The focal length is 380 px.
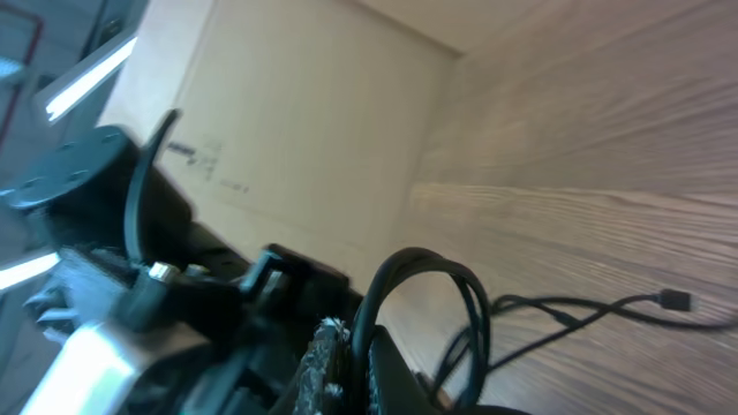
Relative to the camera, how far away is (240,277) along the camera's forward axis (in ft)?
0.659

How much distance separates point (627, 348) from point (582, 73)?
0.377m

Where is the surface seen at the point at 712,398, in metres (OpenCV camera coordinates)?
(0.255, 0.142, 0.275)

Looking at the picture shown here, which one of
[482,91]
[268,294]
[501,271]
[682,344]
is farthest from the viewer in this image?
[482,91]

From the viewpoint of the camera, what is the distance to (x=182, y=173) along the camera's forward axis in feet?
3.164

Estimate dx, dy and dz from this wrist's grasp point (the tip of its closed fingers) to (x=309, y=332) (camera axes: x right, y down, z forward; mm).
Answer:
(-25, 23, 74)

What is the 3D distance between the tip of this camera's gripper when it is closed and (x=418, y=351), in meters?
0.687

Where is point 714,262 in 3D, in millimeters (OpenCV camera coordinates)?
(282, 46, 301)

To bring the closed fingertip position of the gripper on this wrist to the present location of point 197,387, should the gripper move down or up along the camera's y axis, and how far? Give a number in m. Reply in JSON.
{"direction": "down", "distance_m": 0.041}

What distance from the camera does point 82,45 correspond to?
274.3 centimetres

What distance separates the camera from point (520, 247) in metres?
0.535

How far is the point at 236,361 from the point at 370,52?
1006 millimetres

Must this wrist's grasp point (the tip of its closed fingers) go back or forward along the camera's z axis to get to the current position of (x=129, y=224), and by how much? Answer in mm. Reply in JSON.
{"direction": "forward", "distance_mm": 75}

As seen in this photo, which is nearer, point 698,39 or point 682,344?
point 682,344

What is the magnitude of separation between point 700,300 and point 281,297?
0.337 m

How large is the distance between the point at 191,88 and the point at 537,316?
3.072ft

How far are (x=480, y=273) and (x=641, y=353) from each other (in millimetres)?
287

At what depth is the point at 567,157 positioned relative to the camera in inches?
19.81

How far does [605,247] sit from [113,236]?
0.441m

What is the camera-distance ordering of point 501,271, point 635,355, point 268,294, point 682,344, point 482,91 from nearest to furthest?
point 268,294 < point 682,344 < point 635,355 < point 501,271 < point 482,91

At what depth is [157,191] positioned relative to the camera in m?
0.189

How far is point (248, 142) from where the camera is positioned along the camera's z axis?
3.252 feet

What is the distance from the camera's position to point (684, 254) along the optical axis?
323 millimetres

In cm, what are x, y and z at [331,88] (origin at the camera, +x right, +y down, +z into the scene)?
(-9.4, -32.1, 102.1)

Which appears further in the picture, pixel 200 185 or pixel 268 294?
pixel 200 185

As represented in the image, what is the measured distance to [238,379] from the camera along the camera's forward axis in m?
0.153
